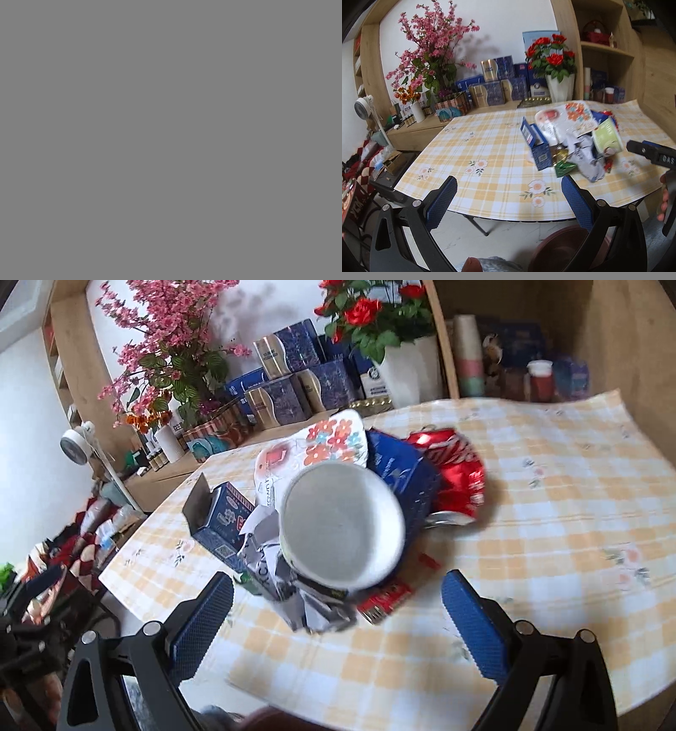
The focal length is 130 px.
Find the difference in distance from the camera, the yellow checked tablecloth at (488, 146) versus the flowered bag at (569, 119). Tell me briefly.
Around 10.5 cm, I think.

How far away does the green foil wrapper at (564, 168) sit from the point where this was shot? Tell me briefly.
About 25.4 cm from the camera.

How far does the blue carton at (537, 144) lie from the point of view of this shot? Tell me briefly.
Close to 25.9 cm.

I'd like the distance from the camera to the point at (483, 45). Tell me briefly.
Close to 82.4 cm.

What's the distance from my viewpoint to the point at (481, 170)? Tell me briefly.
Estimated at 33.7 cm.

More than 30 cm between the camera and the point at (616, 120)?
yes

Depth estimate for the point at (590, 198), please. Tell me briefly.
That's 7.1 cm.

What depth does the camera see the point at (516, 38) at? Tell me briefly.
75.6 cm.

